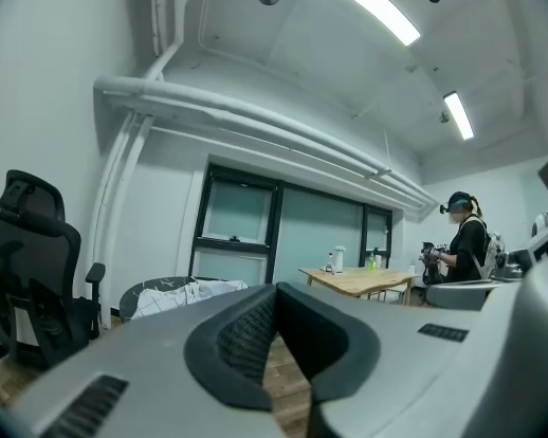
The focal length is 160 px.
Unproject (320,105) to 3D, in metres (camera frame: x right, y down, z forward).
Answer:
(0.647, -1.570, 1.847)

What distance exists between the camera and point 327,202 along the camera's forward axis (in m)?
2.309

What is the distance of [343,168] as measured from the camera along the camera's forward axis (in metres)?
1.927

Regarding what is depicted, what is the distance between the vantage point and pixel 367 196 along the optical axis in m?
2.247

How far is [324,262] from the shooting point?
224.4 centimetres

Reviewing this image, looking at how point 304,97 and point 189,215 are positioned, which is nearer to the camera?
point 189,215

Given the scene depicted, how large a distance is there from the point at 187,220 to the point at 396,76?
122.17 inches

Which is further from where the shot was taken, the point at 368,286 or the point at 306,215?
the point at 306,215

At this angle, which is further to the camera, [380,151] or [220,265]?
[380,151]

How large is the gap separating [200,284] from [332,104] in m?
2.673

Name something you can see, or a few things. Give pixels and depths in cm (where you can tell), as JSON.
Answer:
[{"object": "person", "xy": [464, 249]}, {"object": "tablecloth", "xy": [189, 295], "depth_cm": 60.8}]

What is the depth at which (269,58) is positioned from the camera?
4.664ft

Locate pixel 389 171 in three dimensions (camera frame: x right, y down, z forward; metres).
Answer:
(1.435, -0.553, 1.662)

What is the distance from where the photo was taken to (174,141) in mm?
1273

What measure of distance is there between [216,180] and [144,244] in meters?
0.986

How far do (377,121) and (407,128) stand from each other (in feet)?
2.400

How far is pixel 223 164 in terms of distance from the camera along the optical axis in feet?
5.380

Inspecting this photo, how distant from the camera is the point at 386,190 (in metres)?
2.385
